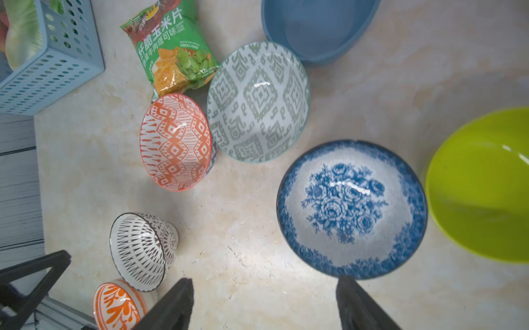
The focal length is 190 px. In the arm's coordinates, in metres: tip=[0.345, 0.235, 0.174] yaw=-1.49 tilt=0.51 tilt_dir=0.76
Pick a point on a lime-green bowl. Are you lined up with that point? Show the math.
Lime-green bowl: at (478, 170)
Where the gripper would land: (297, 216)
Error right in the picture ≈ 0.165 m
Error up in the picture ≈ 0.048 m
Picture right, in the arm's axes = (cos(yaw), sin(yaw)) = (cos(-1.49), sin(-1.49)) = (0.081, -0.997)
Picture up, in the arm's axes = (-sin(yaw), cos(yaw)) = (0.997, 0.081)
Move = error right × picture right + error up × picture up = 0.165 × (0.081, -0.997) + 0.048 × (0.997, 0.081) = (0.061, -0.161) m
New position = tip + move = (0.345, 0.235) + (0.061, -0.161) = (0.406, 0.074) m
Length of the move = √(0.061² + (-0.161)²) = 0.172 m
Lined up (within 0.02 m)? 0.172 ≥ 0.02, so no
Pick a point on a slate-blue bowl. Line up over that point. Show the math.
Slate-blue bowl: at (316, 28)
Where the gripper would land: (297, 216)
Error right in the picture ≈ 0.012 m
Error up in the picture ≈ 0.200 m
Picture right, in the arm's axes = (cos(yaw), sin(yaw)) = (cos(-1.49), sin(-1.49)) = (0.081, -0.997)
Picture up, in the arm's axes = (-sin(yaw), cos(yaw)) = (0.997, 0.081)
Move = error right × picture right + error up × picture up = 0.012 × (0.081, -0.997) + 0.200 × (0.997, 0.081) = (0.200, 0.004) m
New position = tip + move = (0.345, 0.235) + (0.200, 0.004) = (0.545, 0.239) m
Length of the move = √(0.200² + 0.004²) = 0.200 m
Lined up before the move (within 0.02 m)? 0.200 ≥ 0.02, so no
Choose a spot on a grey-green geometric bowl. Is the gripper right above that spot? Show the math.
Grey-green geometric bowl: at (259, 90)
Where the gripper would land: (297, 216)
Error right in the picture ≈ -0.057 m
Error up in the picture ≈ 0.139 m
Picture right, in the arm's axes = (cos(yaw), sin(yaw)) = (cos(-1.49), sin(-1.49)) = (0.081, -0.997)
Picture up, in the arm's axes = (-sin(yaw), cos(yaw)) = (0.997, 0.081)
Move = error right × picture right + error up × picture up = -0.057 × (0.081, -0.997) + 0.139 × (0.997, 0.081) = (0.134, 0.068) m
New position = tip + move = (0.345, 0.235) + (0.134, 0.068) = (0.479, 0.303) m
Length of the move = √(0.134² + 0.068²) = 0.150 m
Lined up (within 0.02 m)? 0.150 ≥ 0.02, so no
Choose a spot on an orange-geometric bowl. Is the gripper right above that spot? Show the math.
Orange-geometric bowl: at (175, 134)
Where the gripper would land: (297, 216)
Error right in the picture ≈ -0.193 m
Error up in the picture ≈ 0.091 m
Picture right, in the arm's axes = (cos(yaw), sin(yaw)) = (cos(-1.49), sin(-1.49)) = (0.081, -0.997)
Picture up, in the arm's axes = (-sin(yaw), cos(yaw)) = (0.997, 0.081)
Move = error right × picture right + error up × picture up = -0.193 × (0.081, -0.997) + 0.091 × (0.997, 0.081) = (0.075, 0.200) m
New position = tip + move = (0.345, 0.235) + (0.075, 0.200) = (0.420, 0.435) m
Length of the move = √(0.075² + 0.200²) = 0.214 m
Lined up (within 0.02 m)? 0.214 ≥ 0.02, so no
